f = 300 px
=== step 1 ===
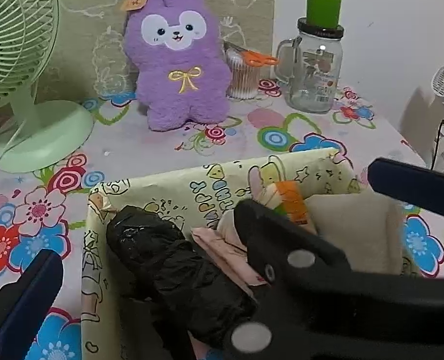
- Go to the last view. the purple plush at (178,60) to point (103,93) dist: 0.19 m
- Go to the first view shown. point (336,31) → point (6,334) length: 0.47 m
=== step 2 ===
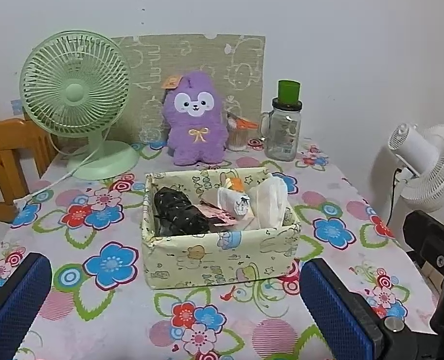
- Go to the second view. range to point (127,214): 0.52 m
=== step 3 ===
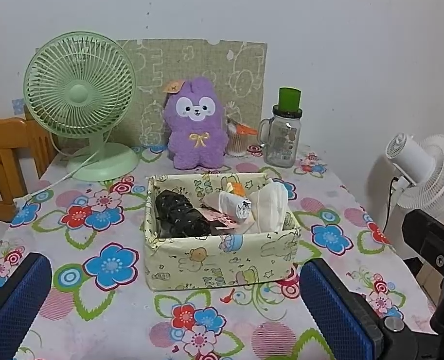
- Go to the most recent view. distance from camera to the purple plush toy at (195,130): 0.67 m
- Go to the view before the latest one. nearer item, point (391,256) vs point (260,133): point (391,256)
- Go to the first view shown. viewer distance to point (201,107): 0.40 m
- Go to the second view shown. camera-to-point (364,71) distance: 0.78 m
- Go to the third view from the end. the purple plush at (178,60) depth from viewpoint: 0.37 m
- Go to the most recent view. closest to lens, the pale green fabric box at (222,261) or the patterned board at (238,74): the pale green fabric box
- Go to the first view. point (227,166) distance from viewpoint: 0.21 m
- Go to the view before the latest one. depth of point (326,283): 0.10 m
